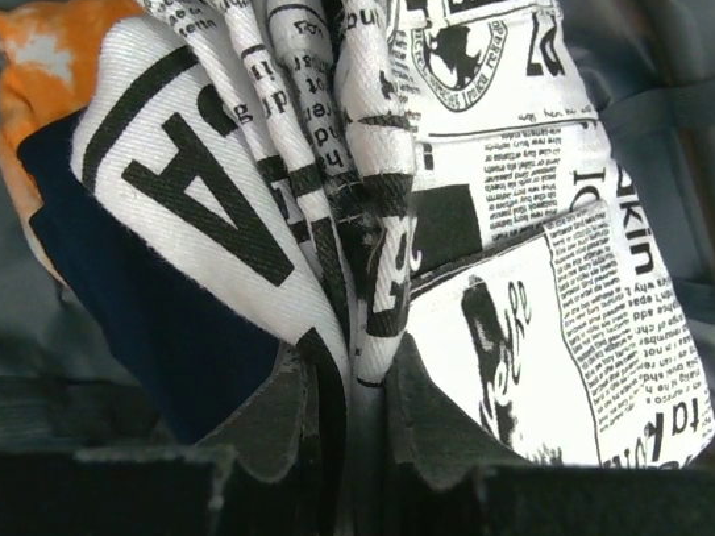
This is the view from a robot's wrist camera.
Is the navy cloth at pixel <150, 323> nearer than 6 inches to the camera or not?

No.

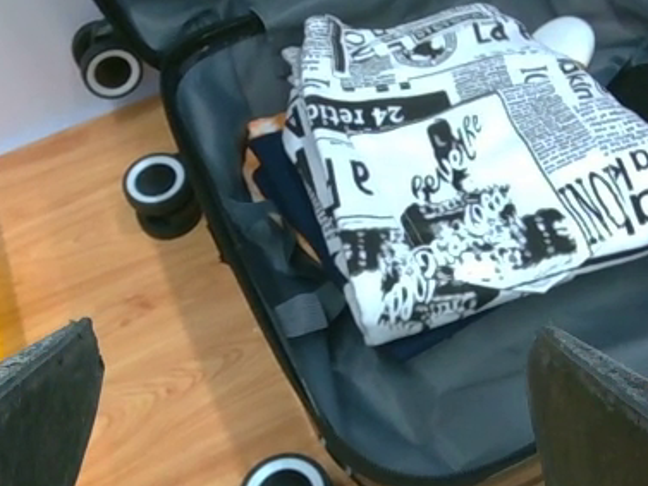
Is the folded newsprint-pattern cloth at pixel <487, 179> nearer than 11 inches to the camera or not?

No.

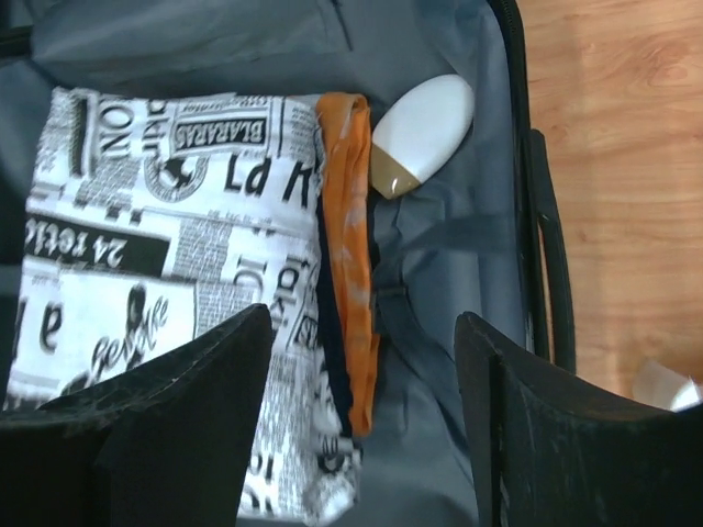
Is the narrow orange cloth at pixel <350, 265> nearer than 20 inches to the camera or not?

Yes.

